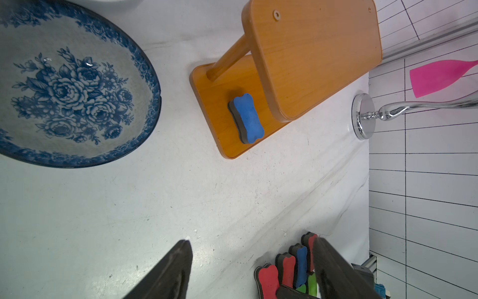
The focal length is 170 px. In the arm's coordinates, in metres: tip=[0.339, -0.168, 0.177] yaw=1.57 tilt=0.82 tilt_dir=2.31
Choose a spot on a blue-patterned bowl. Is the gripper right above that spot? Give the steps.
Blue-patterned bowl: at (80, 100)
Spot straight below the gripper: (172, 196)
Gap right in the picture ≈ -0.088 m
Gap up in the picture ≈ 0.100 m
Picture right, in the arm's axes = (cos(yaw), sin(yaw)) = (cos(1.57), sin(1.57)) = (0.001, 1.000)
Picture up, in the arm's axes = (-sin(yaw), cos(yaw)) = (-1.000, 0.001)
Move = gap right × picture right + gap up × picture up = -0.088 × (0.001, 1.000) + 0.100 × (-1.000, 0.001) = (-0.100, -0.088) m
New position = tip + move = (0.339, -0.168) + (-0.100, -0.088) = (0.239, -0.256) m
Distance to move = √((-0.100)² + (-0.088)²) = 0.133 m
Lined up (within 0.02 m)? 0.133 ≥ 0.02, so no
